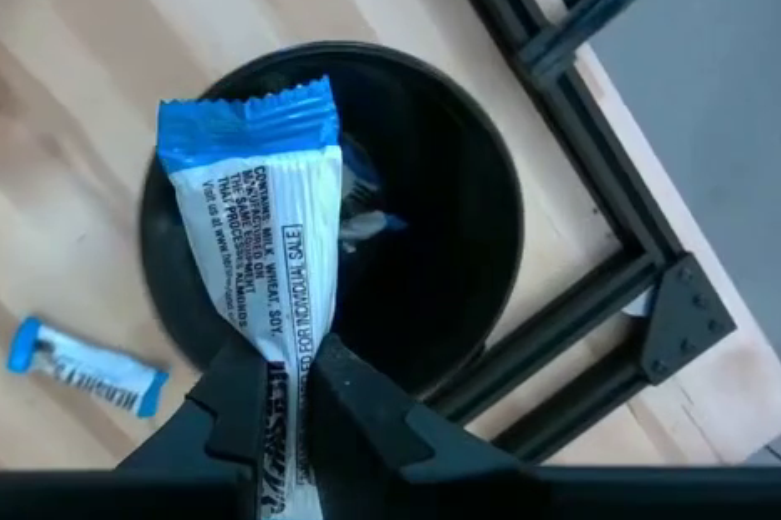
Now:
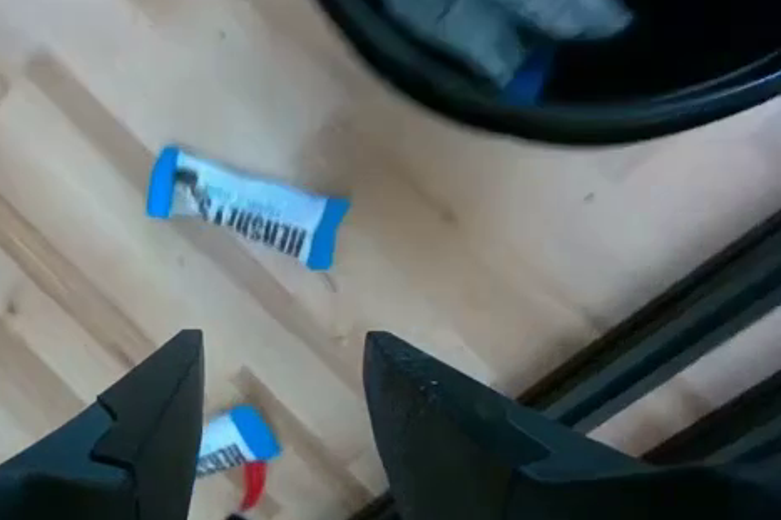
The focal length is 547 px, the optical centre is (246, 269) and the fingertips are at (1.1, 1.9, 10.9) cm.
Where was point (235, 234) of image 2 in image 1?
[82, 390]
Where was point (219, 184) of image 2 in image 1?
[72, 355]
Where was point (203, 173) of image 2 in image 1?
[59, 344]
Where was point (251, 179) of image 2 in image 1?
[98, 350]
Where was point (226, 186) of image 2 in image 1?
[77, 356]
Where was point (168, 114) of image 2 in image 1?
[31, 287]
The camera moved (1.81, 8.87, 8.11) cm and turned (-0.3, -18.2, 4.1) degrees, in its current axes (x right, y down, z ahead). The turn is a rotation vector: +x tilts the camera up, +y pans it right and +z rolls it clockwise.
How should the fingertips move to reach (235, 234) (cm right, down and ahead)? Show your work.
Same point in image 1: (82, 390)
Lens distortion: small
With the camera's turn undone = (82, 390) rotated by (0.3, 18.2, -4.1) degrees = (269, 387)
Parallax in y = 387 - 234 = 153 px
Pixels from centre = 387 - 269 = 118 px
Depth = (focal length × move down - pixels from centre × move ahead) / parallax = (547 × 8.87 - 118 × 8.11) / 153 = (4851.89 - 956.98) / 153 = 3894.91 / 153 = 25.5 cm
Right of the camera = (x - centre x) × depth / focal length = (235 - 246) × 25.5 / 547 = -0.5 cm
Down from the camera = (y - centre y) × depth / focal length = (234 - 269) × 25.5 / 547 = -1.6 cm
Offset = (right, down, depth) - fingertips = (-0.5, -1.6, 25.5) - (1.1, 1.9, 10.9) = (-1.6, -3.5, 14.6) cm
Would closing now pinch that exact spot? no
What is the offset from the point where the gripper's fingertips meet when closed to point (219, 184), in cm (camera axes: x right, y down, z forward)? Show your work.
Same point in image 1: (72, 355)
Lens distortion: small
With the camera's turn undone = (72, 355) rotated by (0.3, 18.2, -4.1) degrees = (257, 354)
Parallax in y = 354 - 184 = 170 px
Pixels from centre = 354 - 269 = 85 px
Depth = (focal length × move down - pixels from centre × move ahead) / parallax = (547 × 8.87 - 85 × 8.11) / 170 = (4851.89 - 689.35) / 170 = 4162.54 / 170 = 24.5 cm
Right of the camera = (x - centre x) × depth / focal length = (219 - 246) × 24.5 / 547 = -1.2 cm
Down from the camera = (y - centre y) × depth / focal length = (184 - 269) × 24.5 / 547 = -3.8 cm
Offset = (right, down, depth) - fingertips = (-1.2, -3.8, 24.5) - (1.1, 1.9, 10.9) = (-2.3, -5.7, 13.6) cm
Would closing now pinch that exact spot? no
